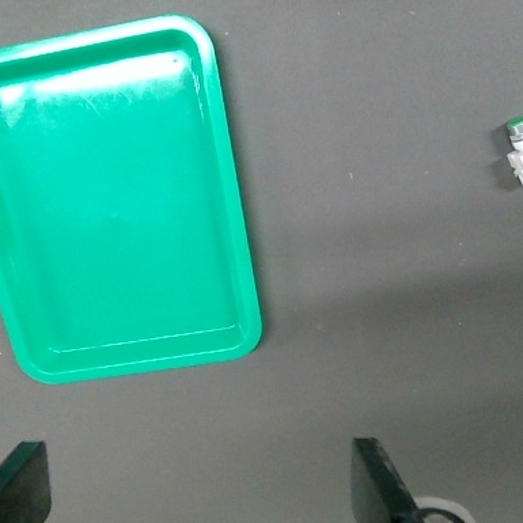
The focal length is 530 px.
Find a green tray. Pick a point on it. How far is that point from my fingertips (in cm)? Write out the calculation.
Where the fingertips would meet: pixel (202, 475), depth ~ 16.4 cm
Green tray: pixel (87, 137), depth ~ 51.6 cm
Forward = object depth - fingertip depth = 51.6 - 16.4 = 35.2 cm
Right of the fingertips ~ -13.5 cm
Down from the fingertips ~ -19.8 cm
Total distance = sqrt(forward**2 + right**2 + down**2) = sqrt(35.2**2 + (-13.5)**2 + (-19.8)**2) = 42.6 cm
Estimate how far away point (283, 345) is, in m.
0.57
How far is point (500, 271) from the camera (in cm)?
53.4
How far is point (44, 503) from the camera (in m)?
0.15
